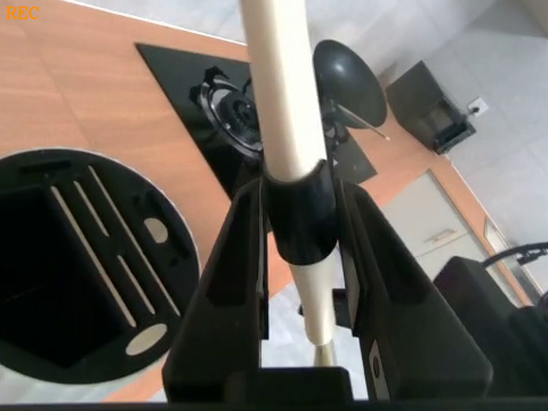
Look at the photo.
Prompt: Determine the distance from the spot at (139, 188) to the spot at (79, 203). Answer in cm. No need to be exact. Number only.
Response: 4

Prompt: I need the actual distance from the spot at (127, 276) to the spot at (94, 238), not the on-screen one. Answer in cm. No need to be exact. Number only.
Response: 3

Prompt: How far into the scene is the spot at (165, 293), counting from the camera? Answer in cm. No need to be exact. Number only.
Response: 23

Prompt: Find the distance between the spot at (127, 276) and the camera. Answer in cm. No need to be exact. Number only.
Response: 22

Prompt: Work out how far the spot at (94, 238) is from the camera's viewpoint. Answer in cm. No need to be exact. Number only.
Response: 22

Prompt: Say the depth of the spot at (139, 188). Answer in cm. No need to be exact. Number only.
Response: 26

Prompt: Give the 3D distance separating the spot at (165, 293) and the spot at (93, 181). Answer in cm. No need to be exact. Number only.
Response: 9

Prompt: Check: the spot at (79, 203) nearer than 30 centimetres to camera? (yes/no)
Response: Yes

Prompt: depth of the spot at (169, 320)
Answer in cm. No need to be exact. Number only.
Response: 22

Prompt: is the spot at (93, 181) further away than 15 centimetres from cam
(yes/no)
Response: Yes

